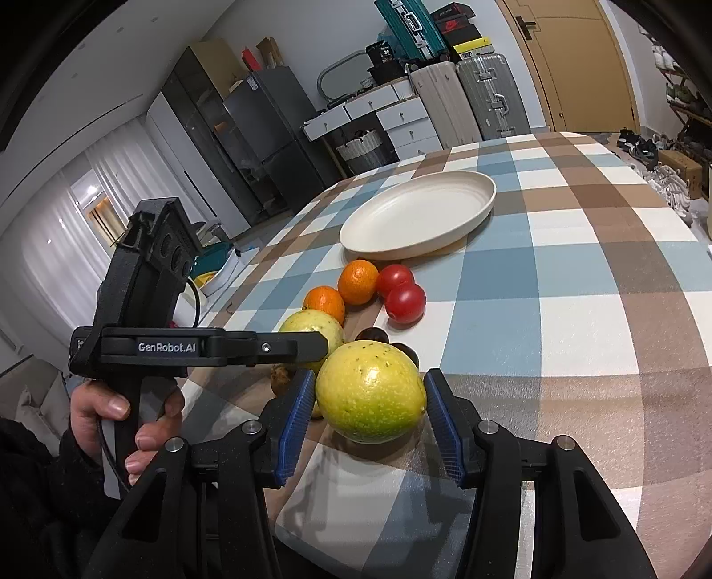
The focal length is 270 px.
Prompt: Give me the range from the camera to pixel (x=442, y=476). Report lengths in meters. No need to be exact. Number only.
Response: 0.12

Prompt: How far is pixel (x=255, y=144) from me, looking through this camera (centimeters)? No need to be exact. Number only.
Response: 204

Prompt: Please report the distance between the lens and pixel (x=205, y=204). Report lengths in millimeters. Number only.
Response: 2965

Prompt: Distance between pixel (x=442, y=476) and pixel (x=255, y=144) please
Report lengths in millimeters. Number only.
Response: 2727

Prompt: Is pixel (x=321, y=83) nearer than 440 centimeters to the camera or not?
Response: Yep.

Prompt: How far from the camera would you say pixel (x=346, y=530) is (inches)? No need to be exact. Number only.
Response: 5

